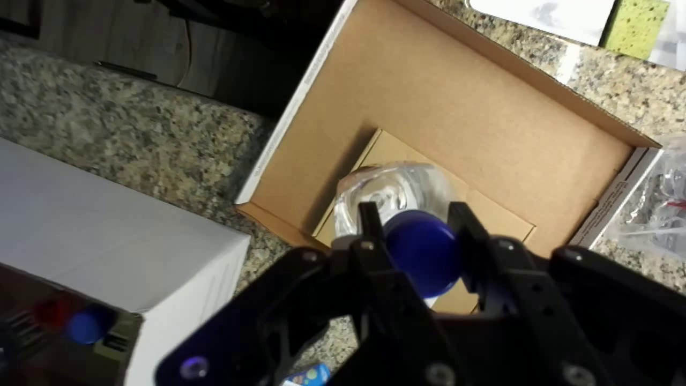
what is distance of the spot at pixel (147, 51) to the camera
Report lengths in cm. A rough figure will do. Looks like 136 cm.
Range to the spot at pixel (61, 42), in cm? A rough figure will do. Estimated at 137 cm.
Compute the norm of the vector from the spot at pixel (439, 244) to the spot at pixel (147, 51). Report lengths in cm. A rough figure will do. About 150 cm, straight-line.
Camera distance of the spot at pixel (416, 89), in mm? 495 mm.
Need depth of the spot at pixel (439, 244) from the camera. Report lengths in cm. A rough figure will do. It's roughly 15 cm from the lens.
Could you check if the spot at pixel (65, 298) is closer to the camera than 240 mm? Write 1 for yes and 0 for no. 0
